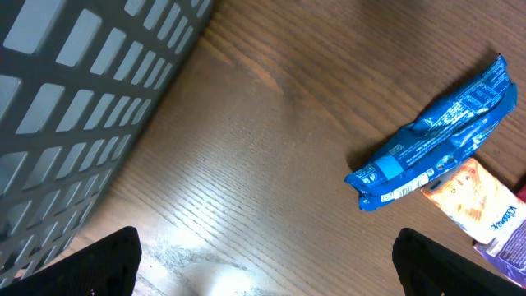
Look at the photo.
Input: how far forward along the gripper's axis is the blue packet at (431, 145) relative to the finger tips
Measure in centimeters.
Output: 16.0 cm.
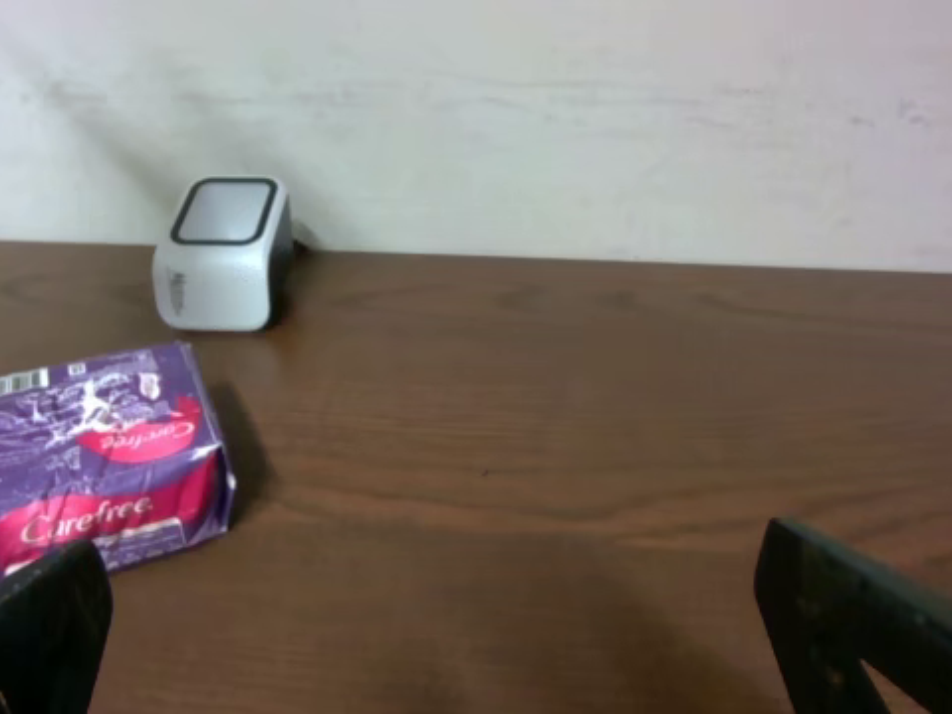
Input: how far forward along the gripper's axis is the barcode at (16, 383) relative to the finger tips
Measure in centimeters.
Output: 22.1 cm.
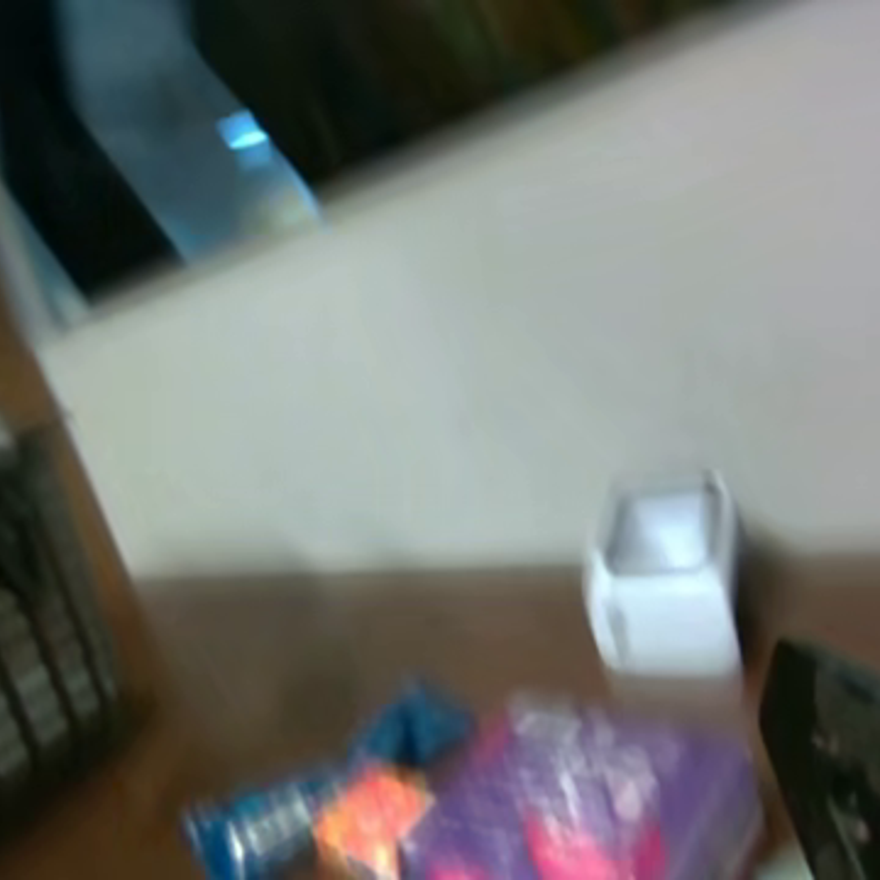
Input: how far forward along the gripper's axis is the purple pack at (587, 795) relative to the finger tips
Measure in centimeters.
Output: 17.3 cm.
